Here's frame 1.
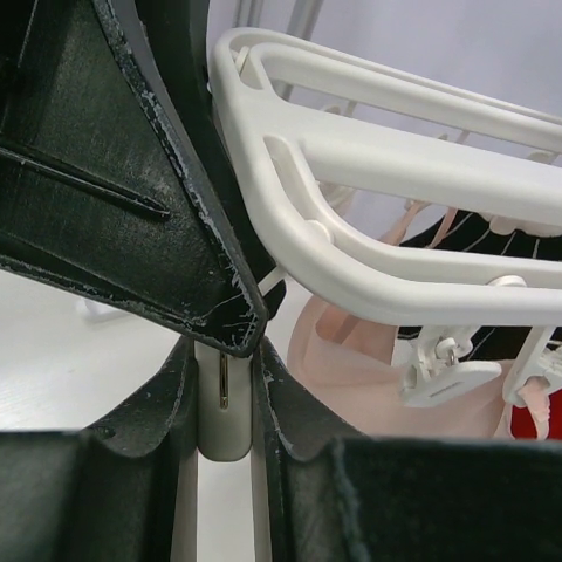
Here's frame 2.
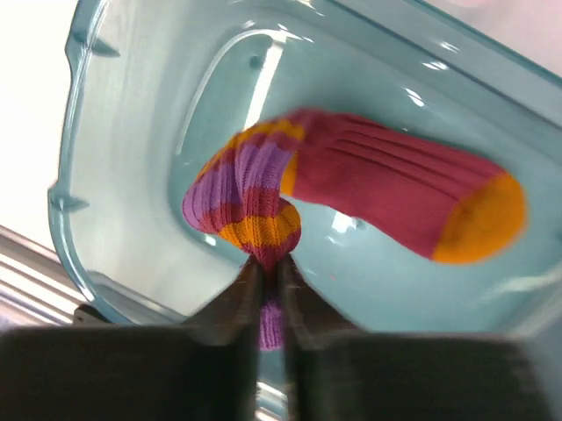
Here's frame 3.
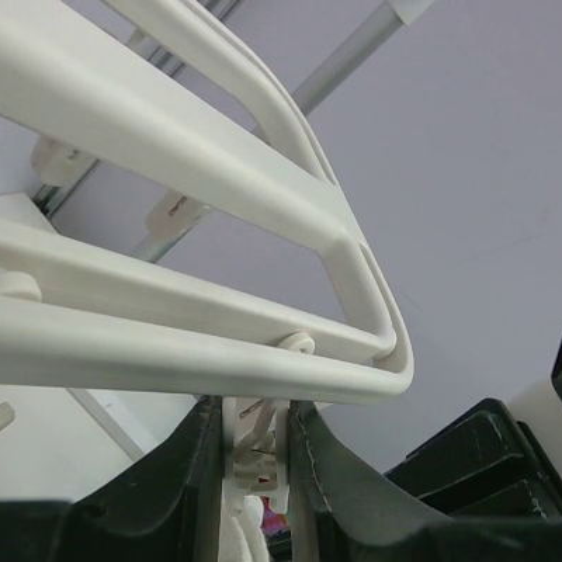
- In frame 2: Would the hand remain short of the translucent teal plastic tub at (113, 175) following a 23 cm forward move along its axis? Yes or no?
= no
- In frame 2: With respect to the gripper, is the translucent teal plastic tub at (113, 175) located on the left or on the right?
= left
